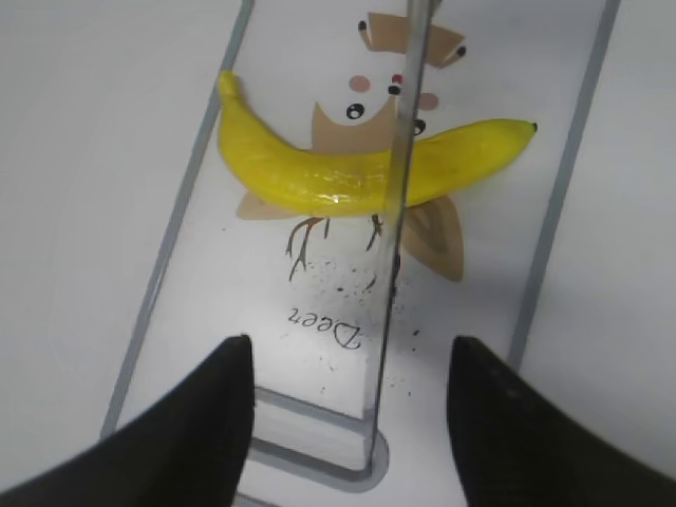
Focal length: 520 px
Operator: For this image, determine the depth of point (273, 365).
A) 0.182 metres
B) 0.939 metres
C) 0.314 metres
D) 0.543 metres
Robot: C)
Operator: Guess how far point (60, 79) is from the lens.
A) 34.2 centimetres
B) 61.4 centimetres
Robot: A)
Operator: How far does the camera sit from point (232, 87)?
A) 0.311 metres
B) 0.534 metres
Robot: A)
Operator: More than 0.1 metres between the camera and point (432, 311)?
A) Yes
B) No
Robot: A)
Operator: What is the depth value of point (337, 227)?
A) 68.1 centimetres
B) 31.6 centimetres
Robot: B)
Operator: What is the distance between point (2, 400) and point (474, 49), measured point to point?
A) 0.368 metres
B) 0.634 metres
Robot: A)
